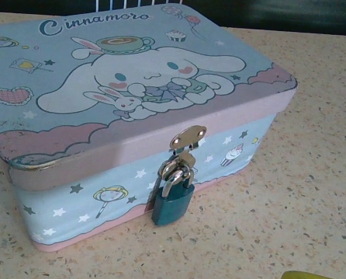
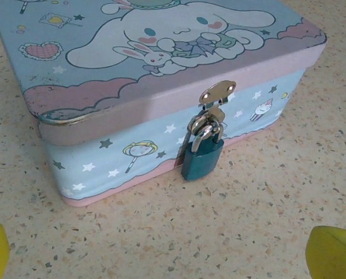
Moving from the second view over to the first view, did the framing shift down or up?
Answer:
up
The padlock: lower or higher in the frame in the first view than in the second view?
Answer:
lower
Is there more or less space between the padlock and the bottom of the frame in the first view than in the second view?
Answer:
less
